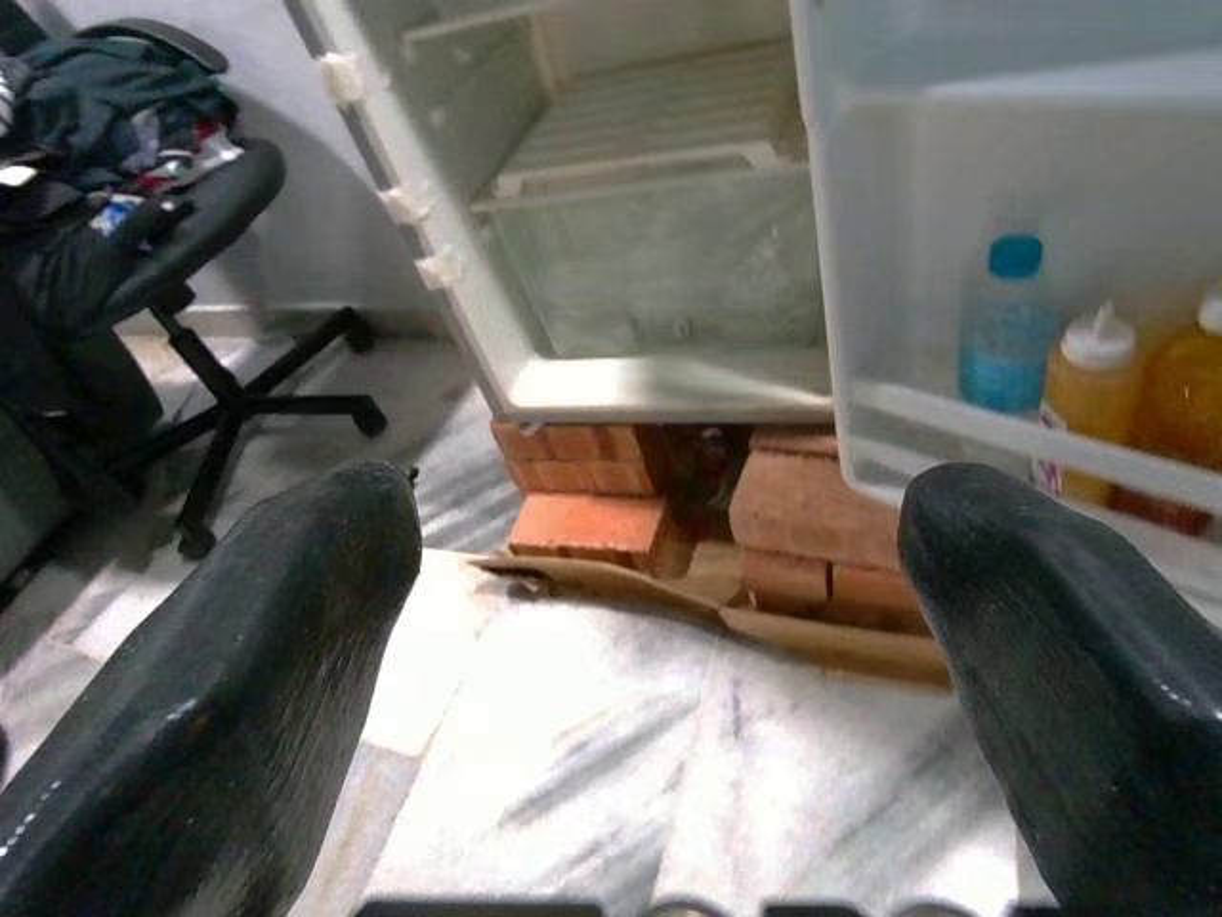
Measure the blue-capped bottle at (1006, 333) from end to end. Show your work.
Physical span ≈ 12.3 cm
Opposite edges: (987, 408), (1033, 234)
Apparent span = sqrt((1033 - 987)^2 + (408 - 234)^2) = 180 px
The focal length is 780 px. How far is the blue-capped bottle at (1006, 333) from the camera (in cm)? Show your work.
Distance from the camera = focal length * physical span / apparent span = 780 * 12.3 / 180 = 53.3 cm
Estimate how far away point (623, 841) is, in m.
0.805
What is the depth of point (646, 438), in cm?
96.8
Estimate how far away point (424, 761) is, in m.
0.926
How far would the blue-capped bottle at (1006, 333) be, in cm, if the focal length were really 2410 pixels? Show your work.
Distance from the camera = focal length * physical span / apparent span = 2410 * 12.3 / 180 = 164.7 cm
